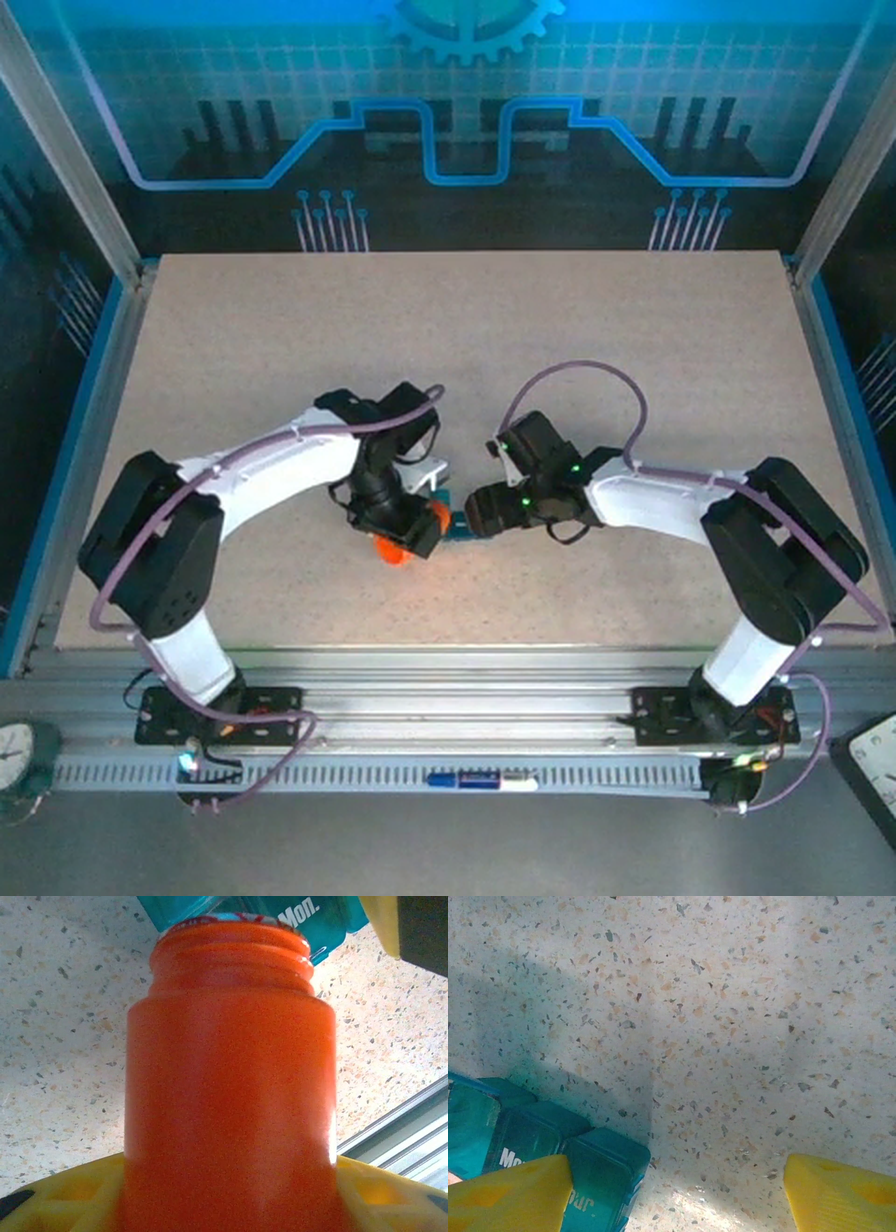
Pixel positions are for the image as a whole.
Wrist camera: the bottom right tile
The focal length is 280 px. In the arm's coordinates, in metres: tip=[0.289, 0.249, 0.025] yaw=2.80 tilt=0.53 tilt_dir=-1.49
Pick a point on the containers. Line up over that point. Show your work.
Containers: at (598, 1166)
Going straight down, the gripper lands at: (686, 1154)
Gap right in the image ≈ -0.028 m
Gap up in the image ≈ 0.000 m
Image right, in the arm's axes = (cos(yaw), sin(yaw)) = (cos(2.80), sin(2.80)) = (-0.942, 0.335)
Image up, in the arm's axes = (-sin(yaw), cos(yaw)) = (-0.335, -0.942)
Move = gap right × image right + gap up × image up = -0.028 × (-0.942, 0.335) + 0.000 × (-0.335, -0.942) = (0.026, -0.009) m
New position = tip + move = (0.289, 0.249) + (0.026, -0.009) = (0.315, 0.240) m
Length of the move = √(0.026² + (-0.009)²) = 0.028 m
Lined up before the move (within 0.02 m)? 0.028 ≥ 0.02, so no
